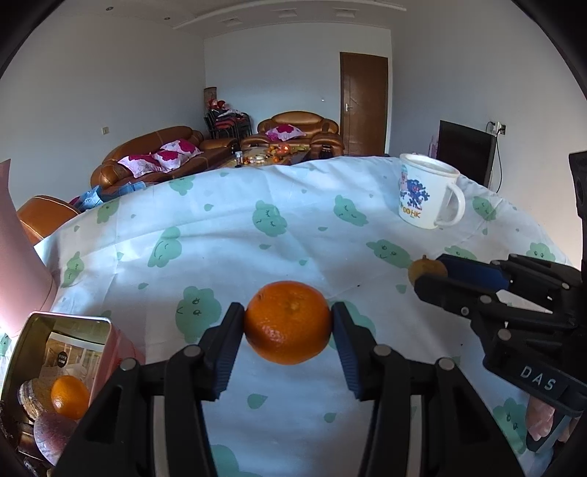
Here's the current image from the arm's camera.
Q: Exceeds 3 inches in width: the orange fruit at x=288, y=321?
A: no
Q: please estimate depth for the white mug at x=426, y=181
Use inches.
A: roughly 9.9 inches
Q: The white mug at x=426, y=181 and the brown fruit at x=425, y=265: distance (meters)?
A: roughly 0.193 meters
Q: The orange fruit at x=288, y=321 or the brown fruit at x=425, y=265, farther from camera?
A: the brown fruit
